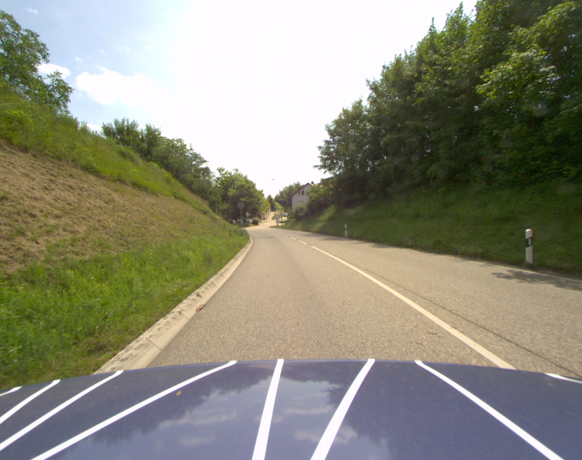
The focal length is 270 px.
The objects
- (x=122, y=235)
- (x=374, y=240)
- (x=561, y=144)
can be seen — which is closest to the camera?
(x=122, y=235)

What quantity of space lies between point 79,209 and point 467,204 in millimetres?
15657

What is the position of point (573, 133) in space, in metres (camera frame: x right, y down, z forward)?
(8.31, -2.84, 8.21)

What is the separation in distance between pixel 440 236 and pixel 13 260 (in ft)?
46.7

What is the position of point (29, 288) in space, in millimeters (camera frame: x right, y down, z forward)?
(-3700, 827, 3647)

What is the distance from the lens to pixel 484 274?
303 inches

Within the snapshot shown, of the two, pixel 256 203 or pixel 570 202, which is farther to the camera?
pixel 256 203

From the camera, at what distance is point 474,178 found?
14.0 meters

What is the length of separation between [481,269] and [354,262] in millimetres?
3853

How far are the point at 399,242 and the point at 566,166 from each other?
23.6 feet

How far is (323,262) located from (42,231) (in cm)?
829

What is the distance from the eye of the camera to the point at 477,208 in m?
12.3

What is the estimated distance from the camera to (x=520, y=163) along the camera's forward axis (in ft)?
37.3

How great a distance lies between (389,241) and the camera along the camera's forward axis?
53.8 ft

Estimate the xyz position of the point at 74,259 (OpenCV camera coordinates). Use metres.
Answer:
(-4.03, 0.55, 4.82)

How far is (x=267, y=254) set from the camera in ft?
43.2

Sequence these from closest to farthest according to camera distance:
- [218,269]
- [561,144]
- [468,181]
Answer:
[218,269]
[561,144]
[468,181]

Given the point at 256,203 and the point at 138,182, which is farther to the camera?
the point at 256,203

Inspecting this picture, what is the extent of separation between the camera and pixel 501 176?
473 inches

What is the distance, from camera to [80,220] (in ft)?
20.8

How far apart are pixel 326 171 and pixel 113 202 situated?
2660cm

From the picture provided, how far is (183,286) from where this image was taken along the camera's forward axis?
5.79 meters

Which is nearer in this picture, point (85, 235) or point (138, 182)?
point (85, 235)
